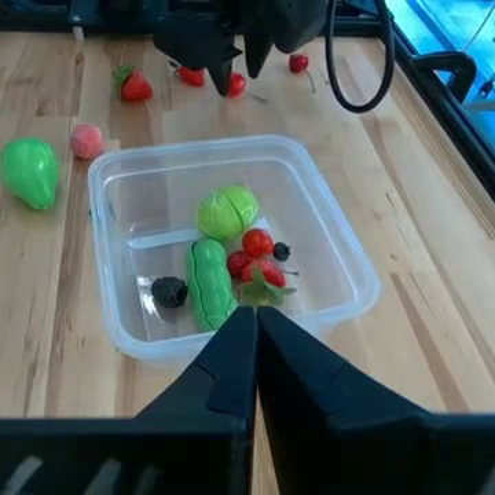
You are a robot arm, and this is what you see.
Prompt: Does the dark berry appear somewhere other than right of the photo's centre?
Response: Yes

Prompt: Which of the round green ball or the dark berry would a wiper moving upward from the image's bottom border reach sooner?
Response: The dark berry

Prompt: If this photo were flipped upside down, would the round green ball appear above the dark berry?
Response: No

